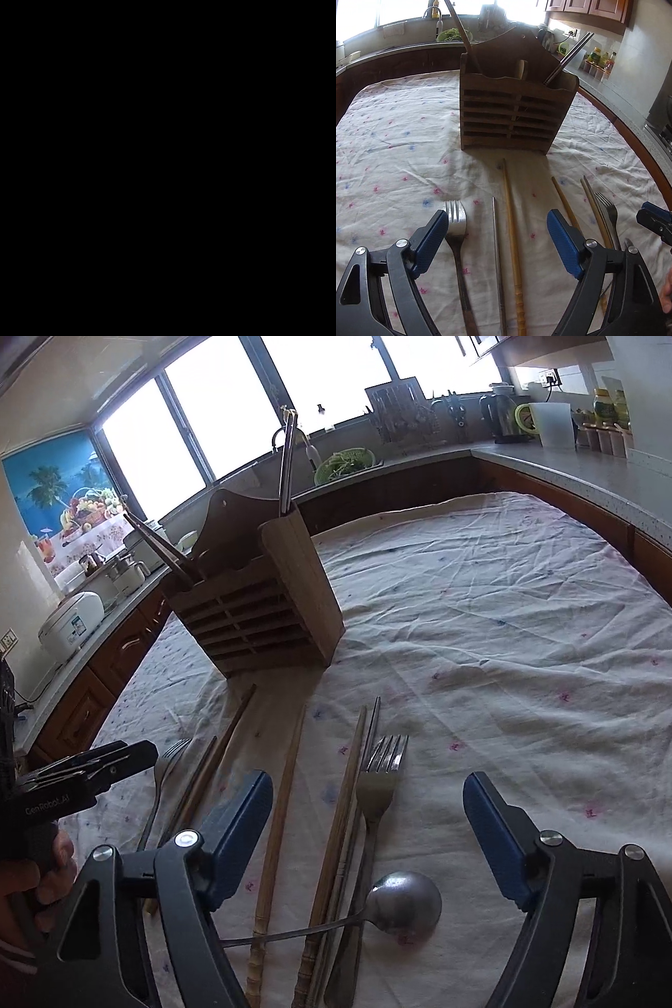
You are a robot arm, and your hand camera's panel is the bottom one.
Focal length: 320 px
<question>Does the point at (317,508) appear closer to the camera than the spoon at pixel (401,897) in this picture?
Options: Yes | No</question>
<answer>No</answer>
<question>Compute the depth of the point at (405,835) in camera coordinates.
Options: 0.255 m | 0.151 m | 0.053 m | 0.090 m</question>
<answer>0.151 m</answer>
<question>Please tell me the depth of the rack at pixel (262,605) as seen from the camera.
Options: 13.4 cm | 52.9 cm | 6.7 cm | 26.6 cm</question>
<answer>26.6 cm</answer>
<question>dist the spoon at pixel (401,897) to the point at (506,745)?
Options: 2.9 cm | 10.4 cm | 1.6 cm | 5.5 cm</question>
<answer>10.4 cm</answer>
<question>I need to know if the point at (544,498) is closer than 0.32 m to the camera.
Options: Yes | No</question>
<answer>No</answer>
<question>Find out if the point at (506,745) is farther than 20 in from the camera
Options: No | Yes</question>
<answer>No</answer>
